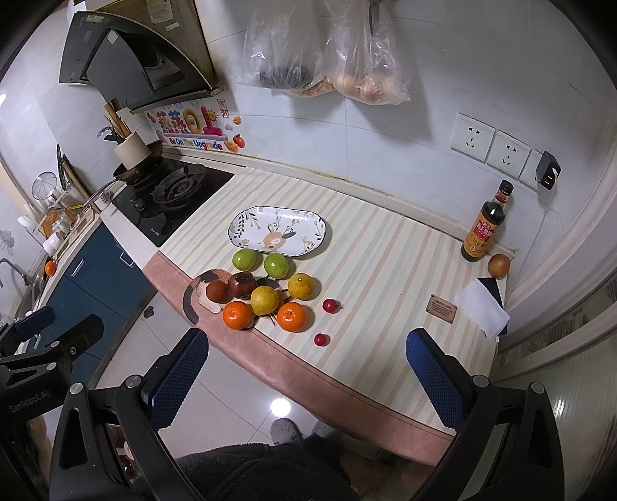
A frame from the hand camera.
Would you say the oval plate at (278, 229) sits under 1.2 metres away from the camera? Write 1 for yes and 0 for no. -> 1
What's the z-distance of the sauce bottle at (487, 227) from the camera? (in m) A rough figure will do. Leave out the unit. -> 0.43
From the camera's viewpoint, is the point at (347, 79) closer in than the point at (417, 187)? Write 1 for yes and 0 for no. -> 1
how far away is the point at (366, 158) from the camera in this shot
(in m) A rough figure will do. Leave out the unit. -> 0.58
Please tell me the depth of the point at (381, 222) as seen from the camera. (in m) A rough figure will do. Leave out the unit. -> 0.64
